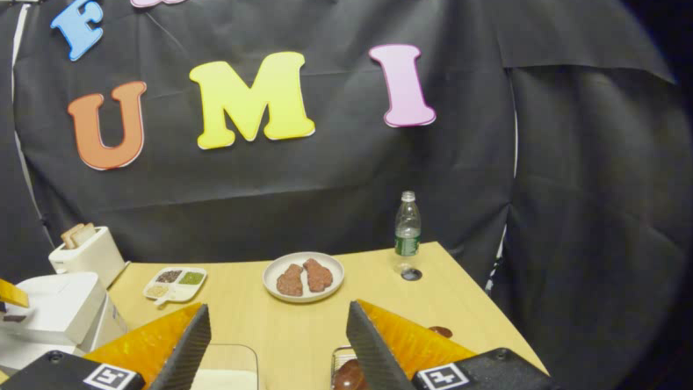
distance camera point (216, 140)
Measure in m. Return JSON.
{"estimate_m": 0.780}
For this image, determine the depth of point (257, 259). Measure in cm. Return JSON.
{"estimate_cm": 86.8}
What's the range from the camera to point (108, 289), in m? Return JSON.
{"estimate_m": 0.550}
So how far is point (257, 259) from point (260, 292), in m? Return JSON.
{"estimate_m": 0.253}
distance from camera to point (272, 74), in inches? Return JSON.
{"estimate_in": 30.8}
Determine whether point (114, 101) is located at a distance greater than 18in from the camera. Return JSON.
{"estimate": true}
